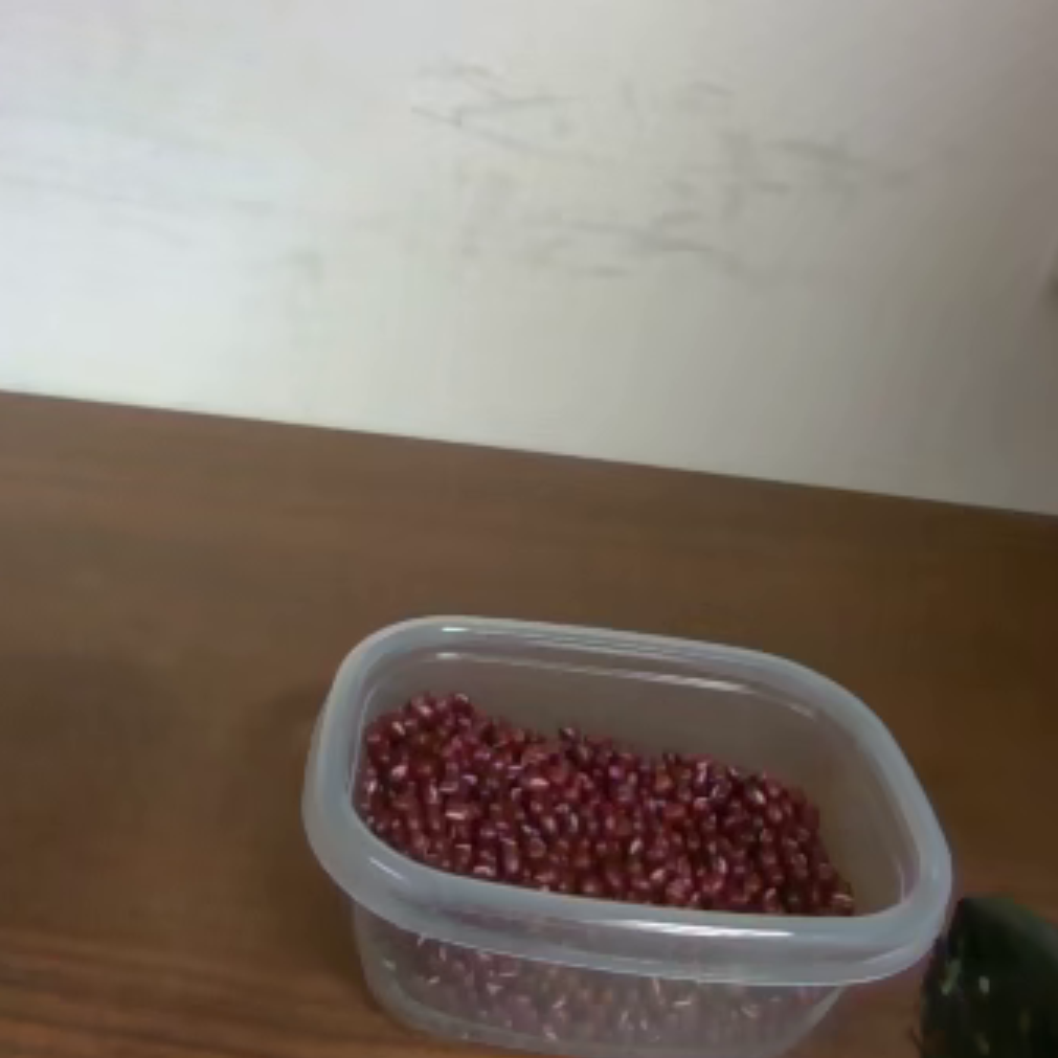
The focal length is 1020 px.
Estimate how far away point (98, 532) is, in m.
0.485
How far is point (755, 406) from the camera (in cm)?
61.2
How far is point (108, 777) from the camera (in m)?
0.345
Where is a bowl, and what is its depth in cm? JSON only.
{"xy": [513, 968], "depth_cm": 24.2}
